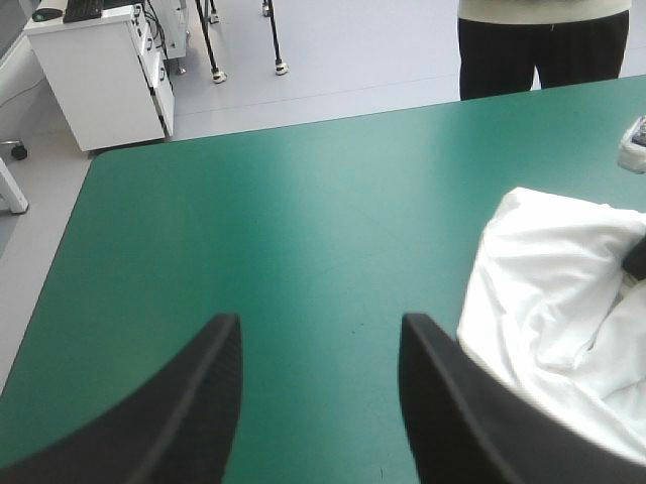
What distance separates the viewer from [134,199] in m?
0.724

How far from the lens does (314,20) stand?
137.72 inches

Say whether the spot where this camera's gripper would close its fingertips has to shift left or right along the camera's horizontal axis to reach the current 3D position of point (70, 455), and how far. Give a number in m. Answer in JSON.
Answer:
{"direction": "left", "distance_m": 0.033}

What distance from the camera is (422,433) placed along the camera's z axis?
100mm

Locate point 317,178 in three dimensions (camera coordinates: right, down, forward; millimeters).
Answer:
(-2, -55, 722)

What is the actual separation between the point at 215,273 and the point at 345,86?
91.21 inches

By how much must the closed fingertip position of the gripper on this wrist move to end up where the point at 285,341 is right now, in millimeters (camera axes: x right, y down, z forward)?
(-36, 97, 395)

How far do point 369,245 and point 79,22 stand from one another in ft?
6.312

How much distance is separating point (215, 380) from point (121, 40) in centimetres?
229.9

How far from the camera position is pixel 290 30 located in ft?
11.217

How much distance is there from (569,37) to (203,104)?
6.725 ft

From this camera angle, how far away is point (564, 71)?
1.172 m

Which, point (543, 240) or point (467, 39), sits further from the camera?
point (467, 39)

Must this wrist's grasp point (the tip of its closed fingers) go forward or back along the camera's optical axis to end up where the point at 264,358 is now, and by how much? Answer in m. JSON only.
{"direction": "forward", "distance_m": 0.382}

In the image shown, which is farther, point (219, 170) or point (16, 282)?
point (16, 282)

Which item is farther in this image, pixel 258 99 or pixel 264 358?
pixel 258 99

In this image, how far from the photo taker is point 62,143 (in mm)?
2561

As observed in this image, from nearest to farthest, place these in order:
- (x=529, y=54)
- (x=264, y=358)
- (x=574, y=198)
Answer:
(x=264, y=358) → (x=574, y=198) → (x=529, y=54)

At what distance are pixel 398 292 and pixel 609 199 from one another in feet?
1.005

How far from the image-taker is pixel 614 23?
42.59 inches

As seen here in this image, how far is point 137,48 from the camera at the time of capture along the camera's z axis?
214.9 cm

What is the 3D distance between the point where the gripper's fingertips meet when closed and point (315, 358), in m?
0.392

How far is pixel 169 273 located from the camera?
0.603 metres

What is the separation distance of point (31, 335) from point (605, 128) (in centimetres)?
80.9

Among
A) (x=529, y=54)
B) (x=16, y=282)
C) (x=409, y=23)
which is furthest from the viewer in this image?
(x=409, y=23)

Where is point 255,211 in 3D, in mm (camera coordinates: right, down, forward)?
(-86, -8, 679)

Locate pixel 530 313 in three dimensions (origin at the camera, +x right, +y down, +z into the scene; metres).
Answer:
(0.213, 0.097, 0.508)
